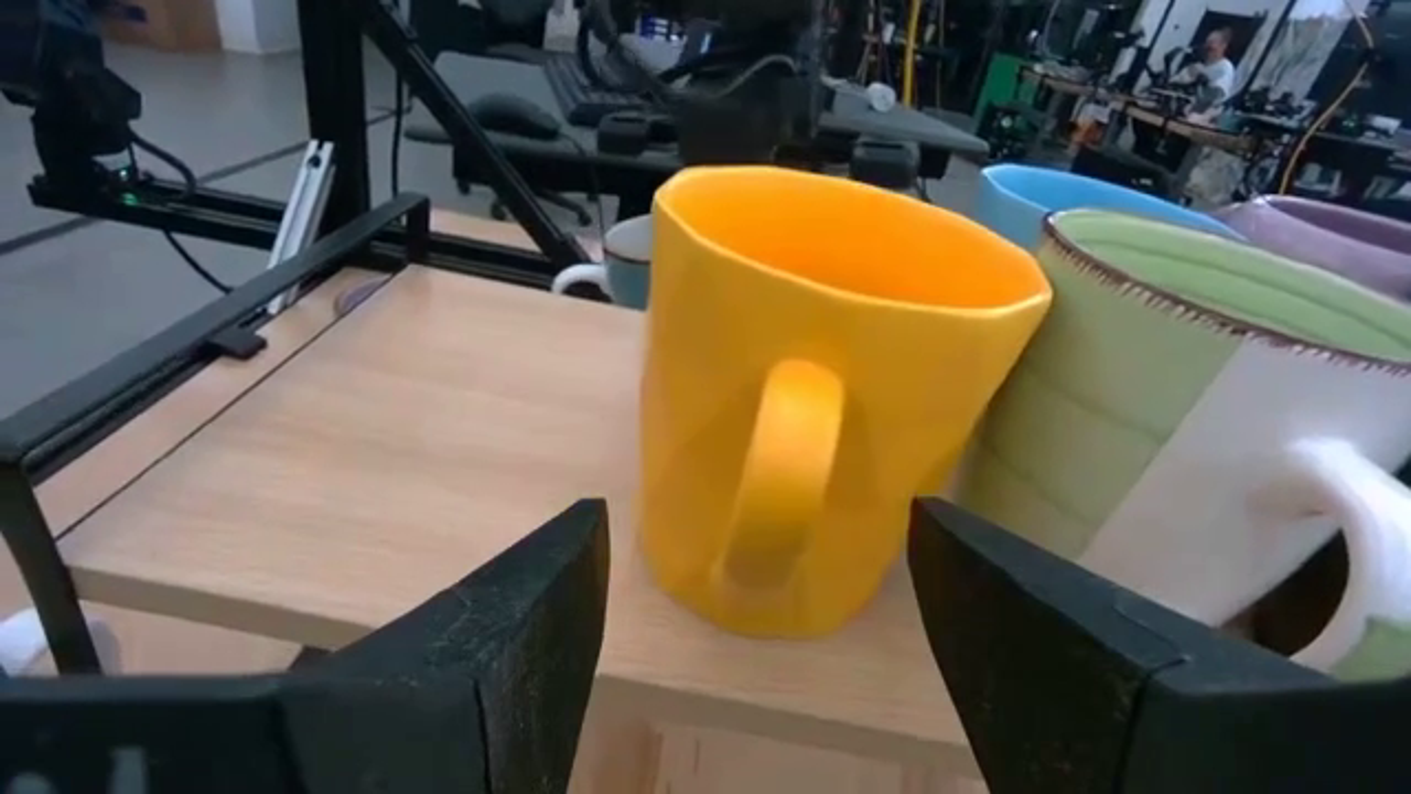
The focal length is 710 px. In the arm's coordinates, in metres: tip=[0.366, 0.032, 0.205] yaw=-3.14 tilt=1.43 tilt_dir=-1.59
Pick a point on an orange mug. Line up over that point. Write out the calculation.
Orange mug: at (816, 398)
Going straight down, the gripper lands: below the image
Error right in the image ≈ 0.008 m
Error up in the image ≈ 0.021 m
Image right, in the arm's axes = (cos(yaw), sin(yaw)) = (cos(-3.14), sin(-3.14)) = (-1.000, -0.002)
Image up, in the arm's axes = (-sin(yaw), cos(yaw)) = (0.002, -1.000)
Move = error right × image right + error up × image up = 0.008 × (-1.000, -0.002) + 0.021 × (0.002, -1.000) = (-0.008, -0.021) m
Target = tip + move = (0.366, 0.032) + (-0.008, -0.021) = (0.358, 0.011) m
Length of the move = √((-0.008)² + (-0.021)²) = 0.022 m
Already lined up (within 0.02 m)? 0.022 ≥ 0.02, so no
